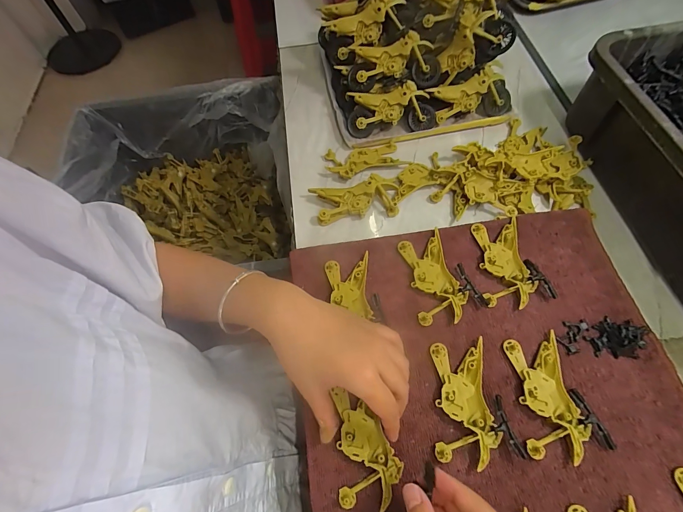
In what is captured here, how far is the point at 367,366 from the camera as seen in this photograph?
227 millimetres

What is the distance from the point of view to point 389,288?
0.35 meters

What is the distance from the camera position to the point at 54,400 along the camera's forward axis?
0.15 metres

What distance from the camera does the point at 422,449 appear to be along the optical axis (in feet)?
0.91

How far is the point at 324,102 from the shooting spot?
1.594ft

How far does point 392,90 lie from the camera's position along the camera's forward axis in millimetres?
434

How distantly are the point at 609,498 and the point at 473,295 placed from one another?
186 millimetres

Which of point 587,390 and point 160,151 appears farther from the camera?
point 160,151

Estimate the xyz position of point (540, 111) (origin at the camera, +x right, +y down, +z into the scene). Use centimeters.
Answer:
(28.3, -20.6, 46.2)

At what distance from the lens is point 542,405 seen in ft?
0.93

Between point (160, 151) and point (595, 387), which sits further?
point (160, 151)

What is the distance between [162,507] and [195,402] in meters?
0.06

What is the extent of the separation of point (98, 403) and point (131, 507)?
0.06 metres

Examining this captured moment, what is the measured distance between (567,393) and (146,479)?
325 mm

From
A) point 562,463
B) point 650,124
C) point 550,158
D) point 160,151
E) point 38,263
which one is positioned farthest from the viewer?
point 160,151

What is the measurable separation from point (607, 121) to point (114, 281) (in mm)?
510

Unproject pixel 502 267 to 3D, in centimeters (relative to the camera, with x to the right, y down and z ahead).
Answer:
(17.0, 1.2, 34.2)

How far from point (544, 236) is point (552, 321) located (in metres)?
0.10

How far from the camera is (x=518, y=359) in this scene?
0.30m

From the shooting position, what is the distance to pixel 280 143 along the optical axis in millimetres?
602

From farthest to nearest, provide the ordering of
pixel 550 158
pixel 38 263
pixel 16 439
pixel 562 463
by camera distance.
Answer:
pixel 550 158 > pixel 562 463 > pixel 38 263 > pixel 16 439

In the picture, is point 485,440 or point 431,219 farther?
point 431,219

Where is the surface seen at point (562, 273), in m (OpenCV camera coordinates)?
(0.233, 0.018, 0.342)
